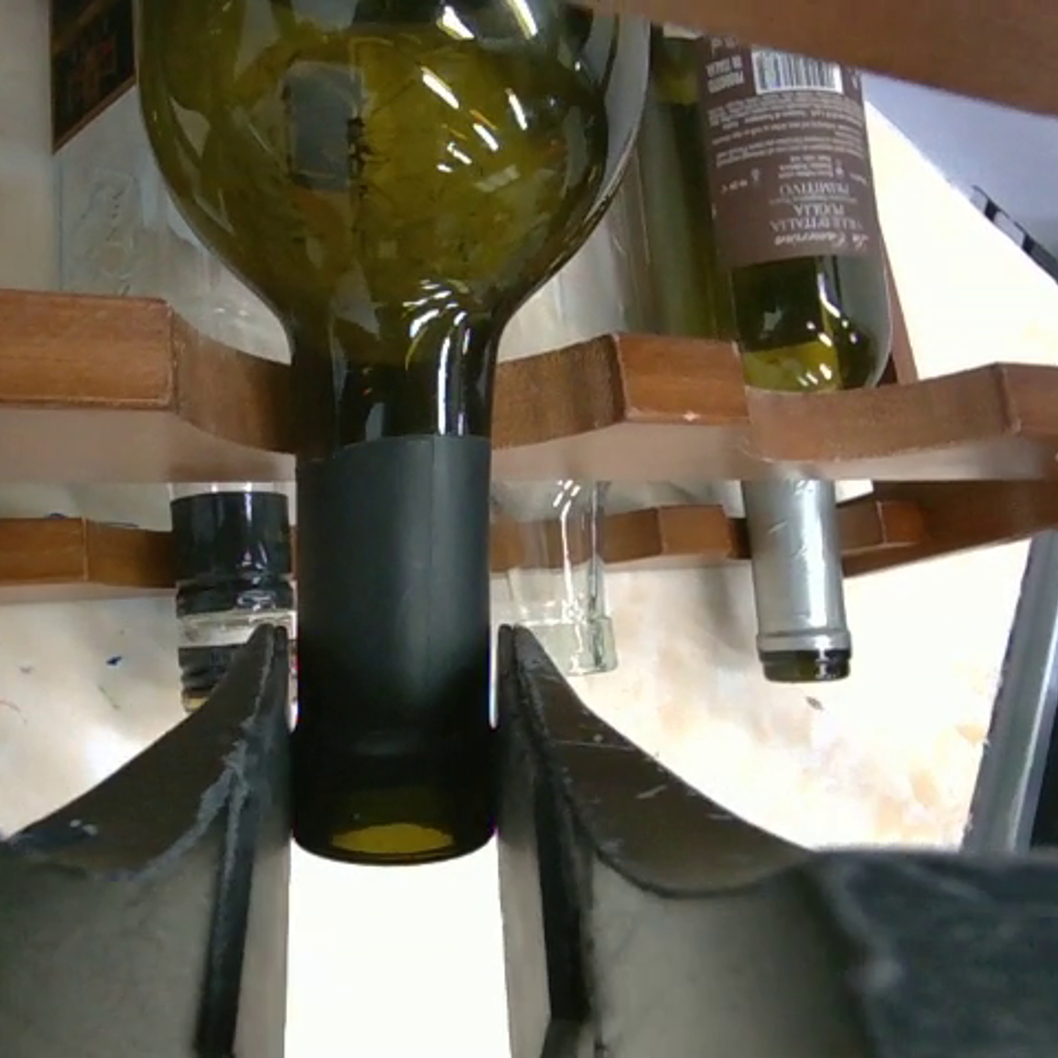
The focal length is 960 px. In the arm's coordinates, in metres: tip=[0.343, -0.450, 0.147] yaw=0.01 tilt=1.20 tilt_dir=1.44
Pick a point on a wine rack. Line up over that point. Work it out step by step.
Wine rack: at (5, 386)
Where the gripper would land: (401, 652)
Gap right in the picture ≈ -0.060 m
Gap up in the picture ≈ 0.024 m
Picture right, in the arm's axes = (cos(yaw), sin(yaw)) = (cos(0.01), sin(0.01)) = (1.000, 0.010)
Picture up, in the arm's axes = (-sin(yaw), cos(yaw)) = (-0.010, 1.000)
Move = gap right × picture right + gap up × picture up = -0.060 × (1.000, 0.010) + 0.024 × (-0.010, 1.000) = (-0.060, 0.023) m
New position = tip + move = (0.343, -0.450) + (-0.060, 0.023) = (0.283, -0.427) m
Length of the move = √((-0.060)² + 0.023²) = 0.064 m
Lined up already (within 0.02 m)? 0.064 ≥ 0.02, so no
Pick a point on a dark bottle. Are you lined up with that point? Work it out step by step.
Dark bottle: at (232, 545)
Where the gripper would land: (401, 652)
Gap right in the picture ≈ -0.015 m
Gap up in the picture ≈ 0.038 m
Picture right, in the arm's axes = (cos(yaw), sin(yaw)) = (cos(0.01), sin(0.01)) = (1.000, 0.010)
Picture up, in the arm's axes = (-sin(yaw), cos(yaw)) = (-0.010, 1.000)
Move = gap right × picture right + gap up × picture up = -0.015 × (1.000, 0.010) + 0.038 × (-0.010, 1.000) = (-0.015, 0.038) m
New position = tip + move = (0.343, -0.450) + (-0.015, 0.038) = (0.328, -0.412) m
Length of the move = √((-0.015)² + 0.038²) = 0.041 m
Lined up (within 0.02 m)? 0.041 ≥ 0.02, so no
